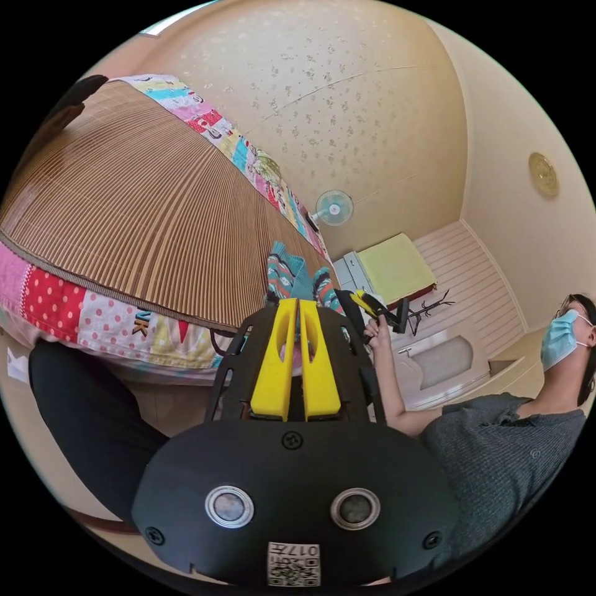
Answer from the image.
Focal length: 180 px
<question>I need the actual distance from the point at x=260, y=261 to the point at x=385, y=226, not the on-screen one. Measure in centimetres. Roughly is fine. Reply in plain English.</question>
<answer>Going straight from the point at x=260, y=261 to the point at x=385, y=226 covers 250 centimetres.</answer>
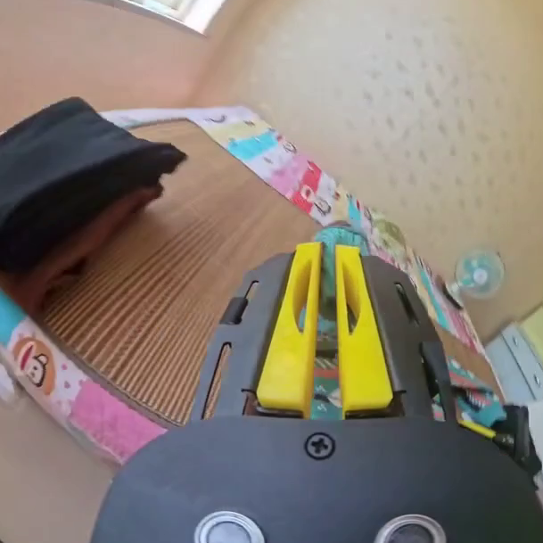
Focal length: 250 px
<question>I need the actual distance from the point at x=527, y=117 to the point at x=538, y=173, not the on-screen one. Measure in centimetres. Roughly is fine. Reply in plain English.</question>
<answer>Going straight from the point at x=527, y=117 to the point at x=538, y=173 covers 48 centimetres.</answer>
